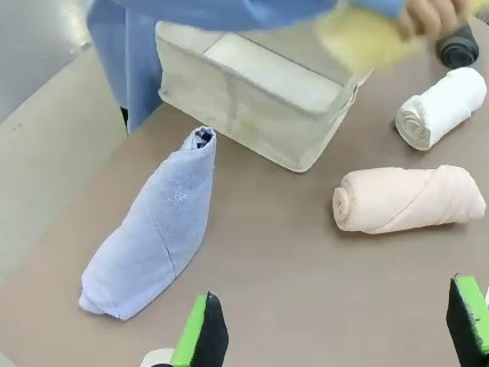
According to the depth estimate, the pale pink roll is five hundred forty-three millimetres from the camera.
